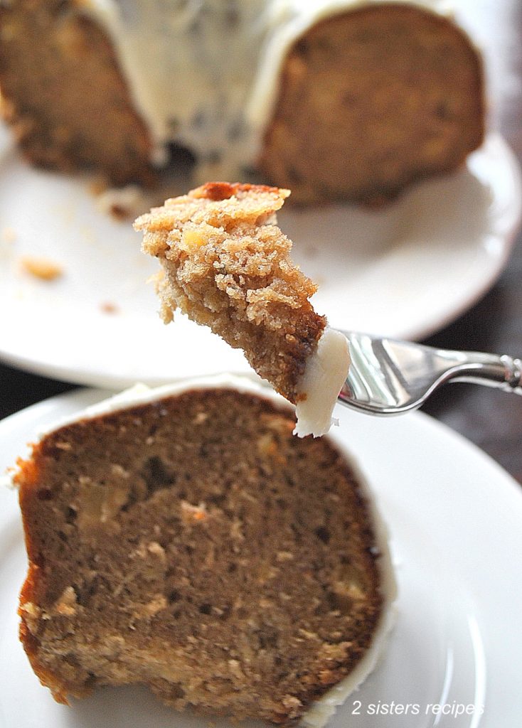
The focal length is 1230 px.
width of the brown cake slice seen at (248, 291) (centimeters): 2.8
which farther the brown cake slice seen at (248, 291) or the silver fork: silver fork
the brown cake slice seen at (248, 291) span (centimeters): 5.3
